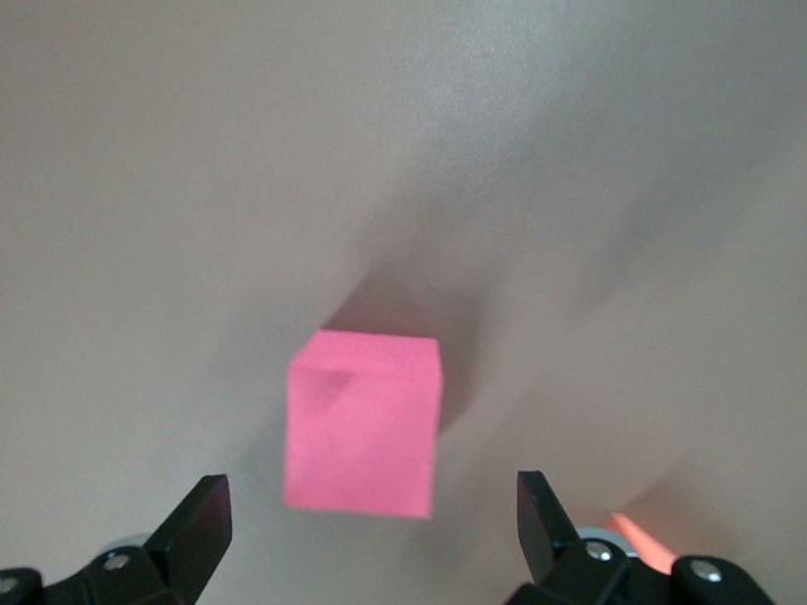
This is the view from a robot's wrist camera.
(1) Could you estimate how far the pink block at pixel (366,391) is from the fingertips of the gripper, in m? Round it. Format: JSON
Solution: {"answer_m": 0.03}
